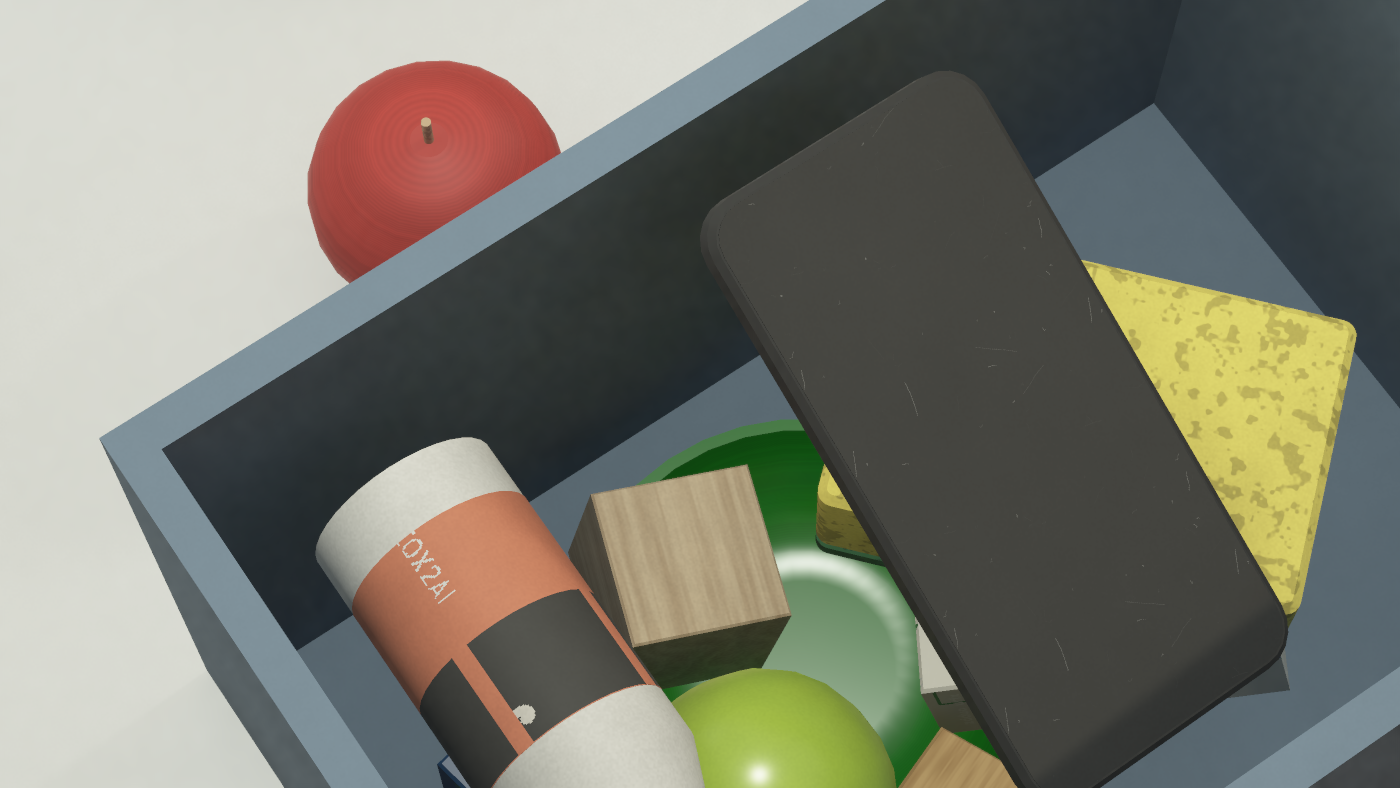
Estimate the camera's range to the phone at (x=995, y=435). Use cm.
74.6
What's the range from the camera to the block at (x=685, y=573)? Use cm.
83.0
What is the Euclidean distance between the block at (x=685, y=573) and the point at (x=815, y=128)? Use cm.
10.9
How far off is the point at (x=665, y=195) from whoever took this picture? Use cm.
78.5
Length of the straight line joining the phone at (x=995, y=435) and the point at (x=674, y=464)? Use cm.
15.0
